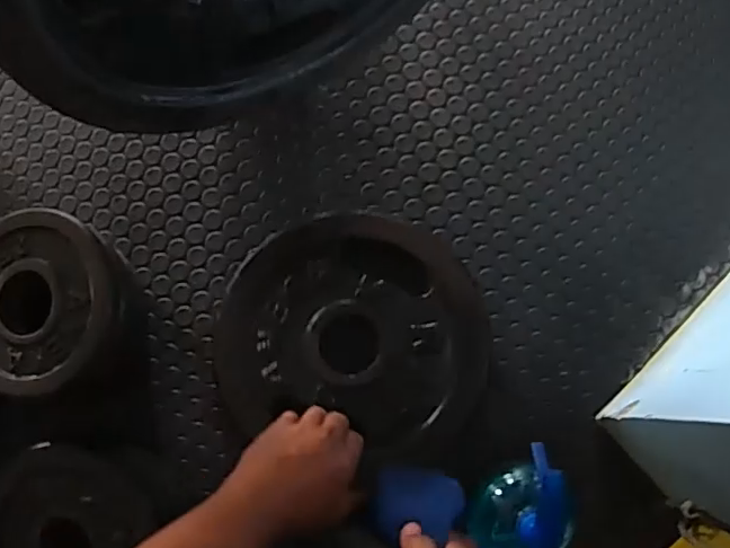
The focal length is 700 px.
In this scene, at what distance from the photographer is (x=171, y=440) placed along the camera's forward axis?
0.631 metres

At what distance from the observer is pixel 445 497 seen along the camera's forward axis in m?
0.520

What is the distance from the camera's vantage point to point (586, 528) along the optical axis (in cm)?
60.8

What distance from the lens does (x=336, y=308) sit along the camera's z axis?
0.608 metres

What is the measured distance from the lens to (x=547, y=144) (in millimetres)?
675

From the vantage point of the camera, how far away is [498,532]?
0.550 metres

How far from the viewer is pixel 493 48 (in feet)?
2.268

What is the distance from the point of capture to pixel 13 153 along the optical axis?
68.1 cm

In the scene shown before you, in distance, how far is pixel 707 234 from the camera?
2.143 ft
